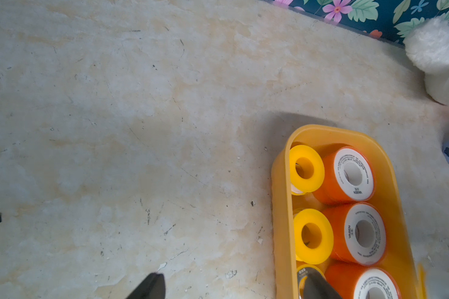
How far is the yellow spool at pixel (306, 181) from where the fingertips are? I estimate 182 millimeters.
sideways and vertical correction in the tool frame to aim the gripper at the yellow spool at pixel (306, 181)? Go 84 millimeters right and 41 millimeters down.
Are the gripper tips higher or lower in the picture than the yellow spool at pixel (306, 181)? The gripper tips are lower in the picture.
